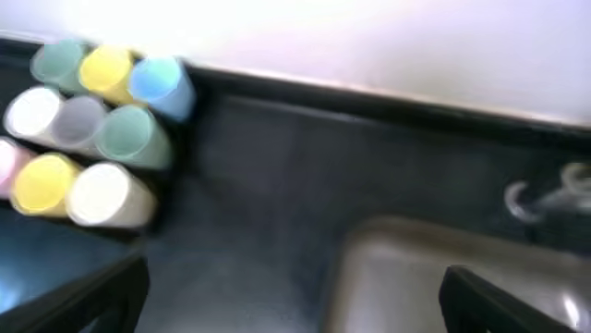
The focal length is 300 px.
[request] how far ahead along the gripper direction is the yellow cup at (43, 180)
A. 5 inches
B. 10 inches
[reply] B. 10 inches
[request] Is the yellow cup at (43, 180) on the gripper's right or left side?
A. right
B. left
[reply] B. left
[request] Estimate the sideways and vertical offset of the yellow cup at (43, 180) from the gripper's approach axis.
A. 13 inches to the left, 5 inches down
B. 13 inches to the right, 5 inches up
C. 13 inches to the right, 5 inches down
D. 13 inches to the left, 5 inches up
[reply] A. 13 inches to the left, 5 inches down
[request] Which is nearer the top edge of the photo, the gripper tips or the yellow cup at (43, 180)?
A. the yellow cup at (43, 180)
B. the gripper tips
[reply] A. the yellow cup at (43, 180)
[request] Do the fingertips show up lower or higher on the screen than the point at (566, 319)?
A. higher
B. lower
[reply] A. higher
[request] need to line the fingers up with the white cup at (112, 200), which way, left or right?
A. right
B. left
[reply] B. left
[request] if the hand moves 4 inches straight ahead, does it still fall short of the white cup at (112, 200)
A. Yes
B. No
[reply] A. Yes
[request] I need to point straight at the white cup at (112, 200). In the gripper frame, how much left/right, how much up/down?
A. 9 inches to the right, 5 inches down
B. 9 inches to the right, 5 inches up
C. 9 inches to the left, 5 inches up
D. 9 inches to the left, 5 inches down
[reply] D. 9 inches to the left, 5 inches down
